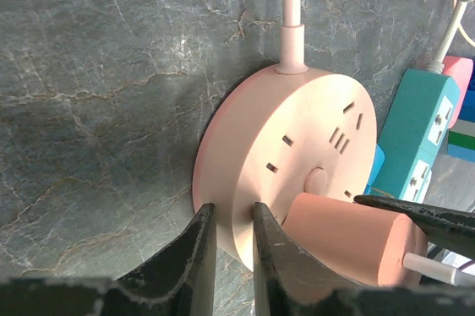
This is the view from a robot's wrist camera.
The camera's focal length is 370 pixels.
To approach the pink block at (459,66), should a gripper at the image's centre head right or left in the picture?

Right

Which sideways direction, right or left, would bring the gripper nearer to the teal power strip at (429,92) as the camera sees it?

Right

Which side of the image is free of the pink block at (459,66), right or left?

Left

